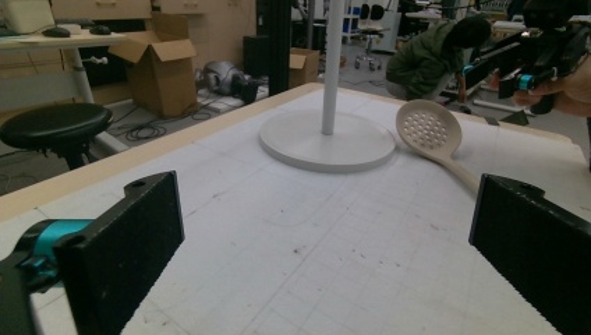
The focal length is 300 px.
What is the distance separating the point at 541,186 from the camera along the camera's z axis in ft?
1.306

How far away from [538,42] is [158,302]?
0.482m

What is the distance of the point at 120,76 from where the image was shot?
2.457 metres

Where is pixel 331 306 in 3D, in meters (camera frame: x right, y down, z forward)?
(0.027, 0.104, 0.227)

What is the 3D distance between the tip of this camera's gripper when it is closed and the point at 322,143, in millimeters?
340

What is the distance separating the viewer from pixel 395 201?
1.141ft

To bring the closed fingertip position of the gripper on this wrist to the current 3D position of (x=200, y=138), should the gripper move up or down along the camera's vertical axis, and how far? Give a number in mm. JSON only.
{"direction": "up", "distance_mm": 52}

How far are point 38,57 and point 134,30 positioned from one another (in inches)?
32.21

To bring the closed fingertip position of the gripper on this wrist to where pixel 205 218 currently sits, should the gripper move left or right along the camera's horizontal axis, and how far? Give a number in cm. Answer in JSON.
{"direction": "left", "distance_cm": 10.1}

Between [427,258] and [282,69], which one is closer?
[427,258]

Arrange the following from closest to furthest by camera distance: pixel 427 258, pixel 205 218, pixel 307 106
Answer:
1. pixel 427 258
2. pixel 205 218
3. pixel 307 106

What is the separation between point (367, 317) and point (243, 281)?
9.9 centimetres

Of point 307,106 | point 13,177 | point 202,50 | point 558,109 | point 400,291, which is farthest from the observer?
point 202,50

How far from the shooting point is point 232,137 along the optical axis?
0.481 metres

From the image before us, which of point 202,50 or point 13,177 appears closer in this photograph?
point 13,177

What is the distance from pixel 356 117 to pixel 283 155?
0.194 m

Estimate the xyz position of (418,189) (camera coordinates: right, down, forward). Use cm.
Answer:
(15.2, 2.7, 37.4)

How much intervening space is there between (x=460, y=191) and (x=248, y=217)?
0.262m

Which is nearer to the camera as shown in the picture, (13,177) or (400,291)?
(400,291)

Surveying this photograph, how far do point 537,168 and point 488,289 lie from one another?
295 mm

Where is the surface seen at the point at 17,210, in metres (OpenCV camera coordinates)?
(-0.291, 0.044, 0.314)

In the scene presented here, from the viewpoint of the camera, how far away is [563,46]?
0.340m

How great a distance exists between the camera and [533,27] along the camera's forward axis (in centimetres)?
36.1

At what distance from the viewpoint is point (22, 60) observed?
1758 mm

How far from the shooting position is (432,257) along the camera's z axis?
0.275m

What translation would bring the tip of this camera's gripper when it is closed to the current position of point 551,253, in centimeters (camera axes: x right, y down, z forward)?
(5.0, 1.2, -4.4)

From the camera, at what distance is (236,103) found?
2.581m
